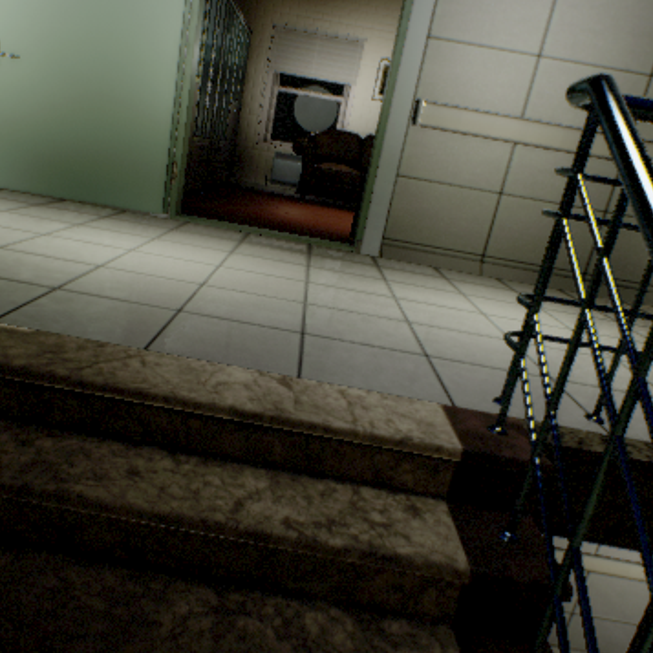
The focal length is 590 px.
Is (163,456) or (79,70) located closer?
(163,456)

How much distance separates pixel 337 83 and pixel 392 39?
1.00 metres

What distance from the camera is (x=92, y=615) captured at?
1224 mm

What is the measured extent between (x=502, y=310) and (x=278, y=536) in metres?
2.56

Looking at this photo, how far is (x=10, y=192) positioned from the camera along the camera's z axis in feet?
14.5

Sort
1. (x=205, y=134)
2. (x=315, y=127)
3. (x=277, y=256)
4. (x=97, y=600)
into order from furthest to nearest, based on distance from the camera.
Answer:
(x=315, y=127)
(x=205, y=134)
(x=277, y=256)
(x=97, y=600)

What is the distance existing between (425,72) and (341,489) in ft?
12.1

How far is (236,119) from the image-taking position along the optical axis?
868 cm

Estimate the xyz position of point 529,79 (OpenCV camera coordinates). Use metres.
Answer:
(1.46, -1.79, 4.45)

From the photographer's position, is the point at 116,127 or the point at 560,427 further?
the point at 116,127

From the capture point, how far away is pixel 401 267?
4.42 m

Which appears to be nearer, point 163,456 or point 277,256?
point 163,456

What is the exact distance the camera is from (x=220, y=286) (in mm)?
2819

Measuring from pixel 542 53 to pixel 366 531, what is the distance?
13.5 feet

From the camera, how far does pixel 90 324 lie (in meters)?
1.94

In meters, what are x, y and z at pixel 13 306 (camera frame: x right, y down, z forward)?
(-1.10, -0.07, 1.97)

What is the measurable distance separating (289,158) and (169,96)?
201 inches

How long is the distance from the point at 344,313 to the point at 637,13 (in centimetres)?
337

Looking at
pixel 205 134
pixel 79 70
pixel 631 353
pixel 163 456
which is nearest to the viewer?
pixel 631 353

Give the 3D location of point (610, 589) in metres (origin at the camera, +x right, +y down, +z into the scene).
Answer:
(2.62, 2.48, 5.68)

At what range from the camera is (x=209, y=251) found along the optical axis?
363cm

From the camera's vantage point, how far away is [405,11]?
14.1 ft

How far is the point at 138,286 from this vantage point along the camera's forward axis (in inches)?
99.6
